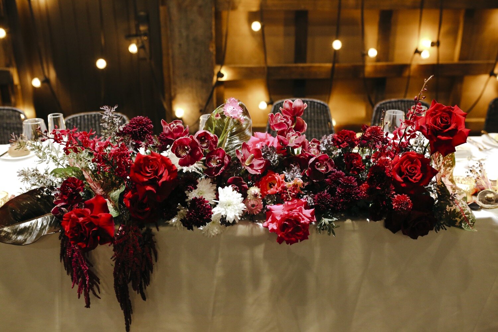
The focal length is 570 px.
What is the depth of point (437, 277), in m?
1.496
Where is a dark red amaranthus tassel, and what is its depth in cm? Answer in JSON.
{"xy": [78, 270], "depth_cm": 137.8}
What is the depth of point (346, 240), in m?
1.450
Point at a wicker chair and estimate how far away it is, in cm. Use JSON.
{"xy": [311, 118], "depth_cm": 279.4}
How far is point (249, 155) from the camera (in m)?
1.408
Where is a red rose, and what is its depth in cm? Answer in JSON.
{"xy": [444, 127], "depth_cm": 132.6}
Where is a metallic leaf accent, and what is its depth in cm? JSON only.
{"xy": [235, 131], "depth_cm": 146.0}
